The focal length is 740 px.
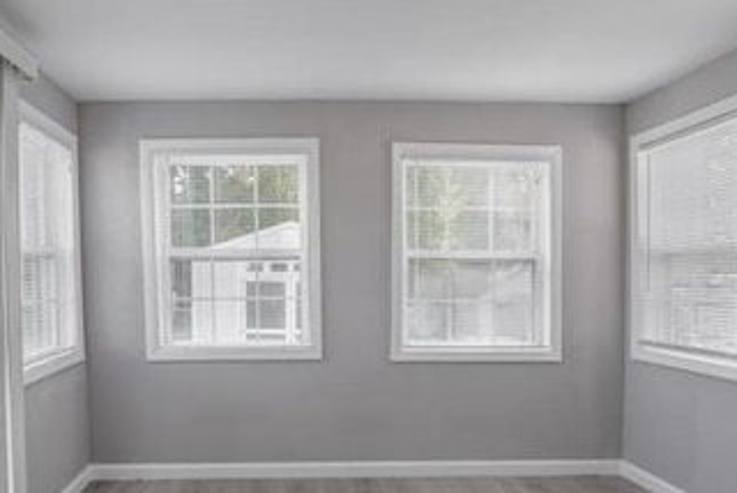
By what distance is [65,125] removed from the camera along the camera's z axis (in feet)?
14.8

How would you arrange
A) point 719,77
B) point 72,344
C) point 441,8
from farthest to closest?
1. point 72,344
2. point 719,77
3. point 441,8

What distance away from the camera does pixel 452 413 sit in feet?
15.9

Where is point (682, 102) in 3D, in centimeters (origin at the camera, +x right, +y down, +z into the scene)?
(182, -83, 420)

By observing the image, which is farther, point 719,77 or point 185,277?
point 185,277

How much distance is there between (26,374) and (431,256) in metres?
2.50

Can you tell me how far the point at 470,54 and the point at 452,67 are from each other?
0.89 ft

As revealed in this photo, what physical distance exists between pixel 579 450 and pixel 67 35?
3.91 meters

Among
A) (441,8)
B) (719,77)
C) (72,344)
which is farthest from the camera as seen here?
(72,344)

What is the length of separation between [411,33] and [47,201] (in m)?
2.31

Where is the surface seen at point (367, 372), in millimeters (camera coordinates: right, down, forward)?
(-3, 825, 4829)

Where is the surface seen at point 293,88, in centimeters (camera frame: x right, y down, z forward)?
(-45, -96, 451)

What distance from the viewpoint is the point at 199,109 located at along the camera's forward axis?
4.79m

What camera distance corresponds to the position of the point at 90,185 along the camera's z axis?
4762 mm

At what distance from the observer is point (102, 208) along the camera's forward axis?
4.77 meters

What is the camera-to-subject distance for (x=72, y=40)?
353cm

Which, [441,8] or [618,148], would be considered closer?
[441,8]

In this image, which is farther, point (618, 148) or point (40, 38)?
point (618, 148)

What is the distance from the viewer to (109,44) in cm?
361

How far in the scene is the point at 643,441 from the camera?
460 centimetres

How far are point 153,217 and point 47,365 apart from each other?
119 centimetres

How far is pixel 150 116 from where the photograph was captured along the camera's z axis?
4.78 metres

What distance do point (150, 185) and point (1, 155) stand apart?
1.57 meters
